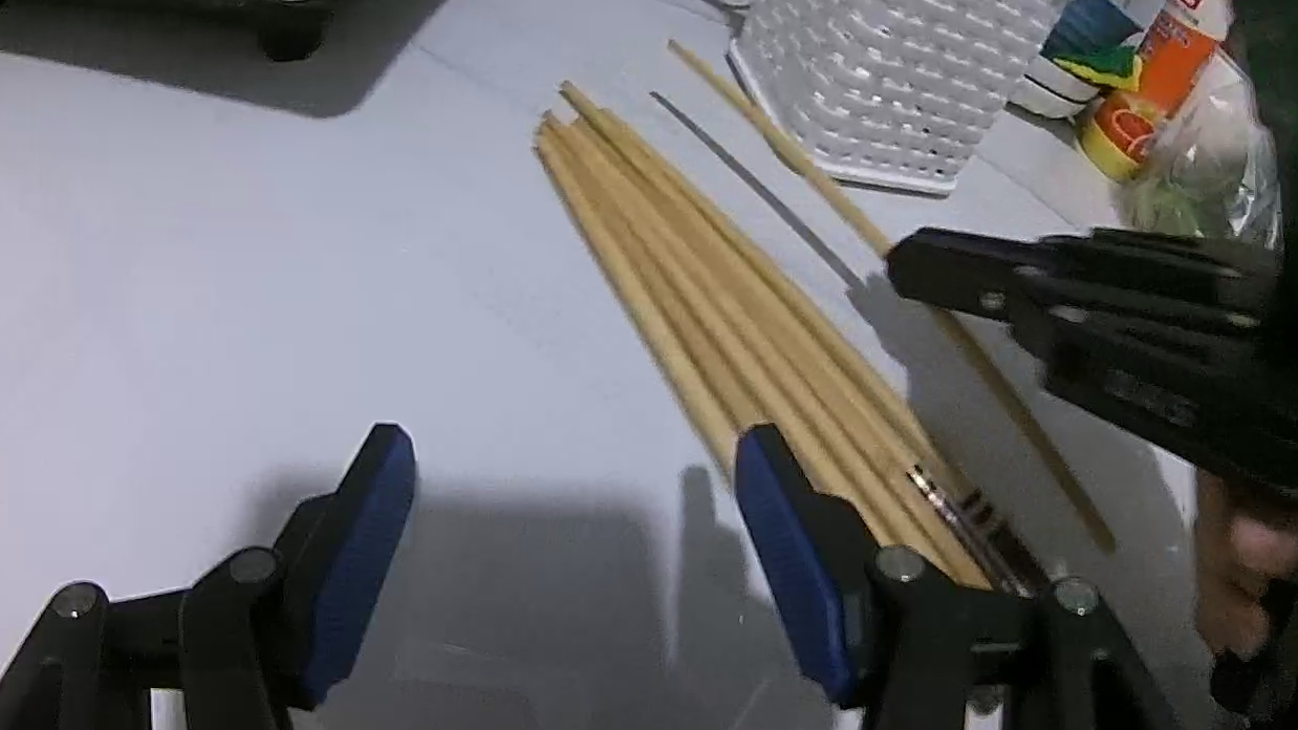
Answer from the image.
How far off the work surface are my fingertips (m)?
0.021 meters
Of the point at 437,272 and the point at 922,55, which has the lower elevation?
The point at 437,272
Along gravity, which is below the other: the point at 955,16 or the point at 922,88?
The point at 922,88
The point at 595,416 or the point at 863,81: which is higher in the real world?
The point at 863,81
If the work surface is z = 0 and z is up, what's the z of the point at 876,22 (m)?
0.072 meters
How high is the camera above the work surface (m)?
0.140 meters
